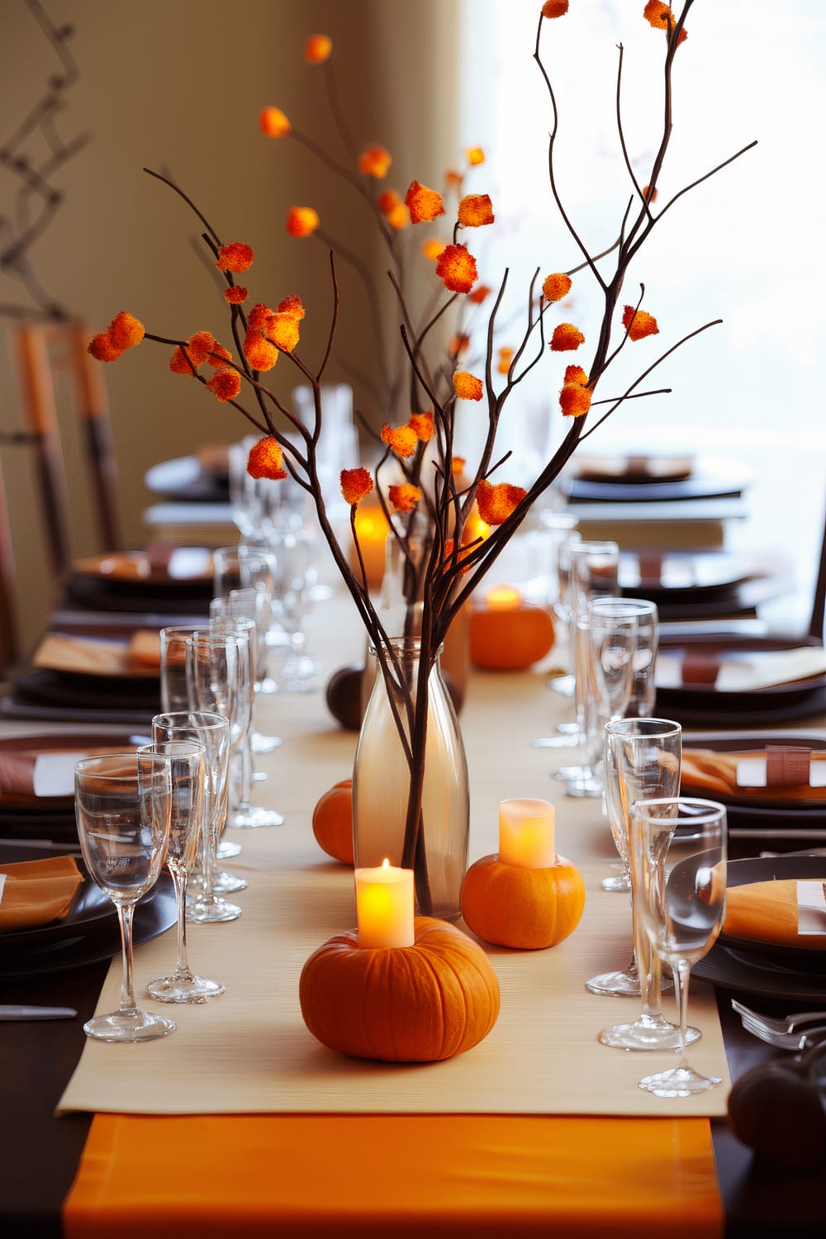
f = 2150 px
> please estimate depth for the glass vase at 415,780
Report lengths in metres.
The depth is 1.46m.
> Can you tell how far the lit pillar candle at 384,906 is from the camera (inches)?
It's roughly 52in from the lens.
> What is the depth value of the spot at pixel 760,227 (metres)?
4.41m.
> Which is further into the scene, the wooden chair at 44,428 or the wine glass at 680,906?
The wooden chair is further away.
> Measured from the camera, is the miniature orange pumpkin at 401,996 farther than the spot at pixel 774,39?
No
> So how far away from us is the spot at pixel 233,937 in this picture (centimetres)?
It's 152cm away.
